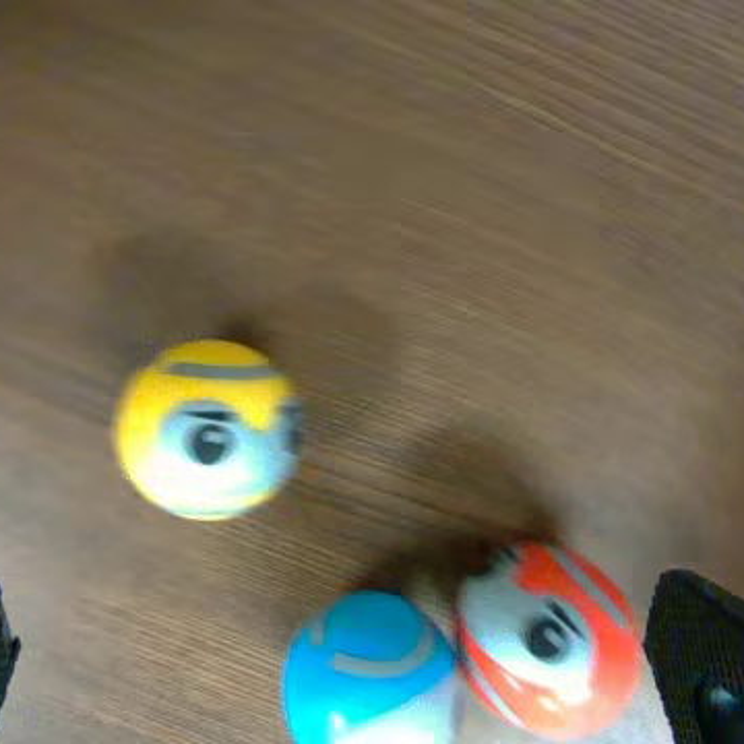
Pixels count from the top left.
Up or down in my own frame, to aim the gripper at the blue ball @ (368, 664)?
down

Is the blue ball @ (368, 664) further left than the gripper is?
no

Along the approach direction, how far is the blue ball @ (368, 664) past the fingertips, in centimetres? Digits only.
7.3

